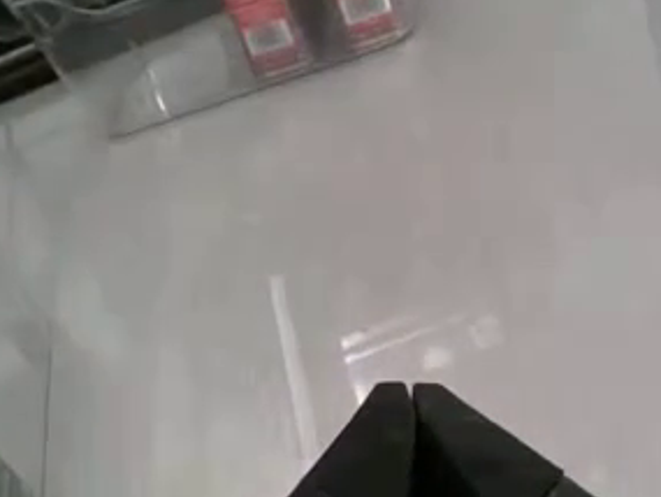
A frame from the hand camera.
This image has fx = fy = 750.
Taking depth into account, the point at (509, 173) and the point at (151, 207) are 20.5 cm apart.
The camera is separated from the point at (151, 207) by 43.3 cm.
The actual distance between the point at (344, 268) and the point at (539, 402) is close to 11.5 cm.
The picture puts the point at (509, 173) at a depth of 33.9 cm.
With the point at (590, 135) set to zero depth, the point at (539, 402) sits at -10.5 cm.
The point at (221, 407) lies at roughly 28.2 cm from the camera.
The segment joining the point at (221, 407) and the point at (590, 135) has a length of 20.1 cm.
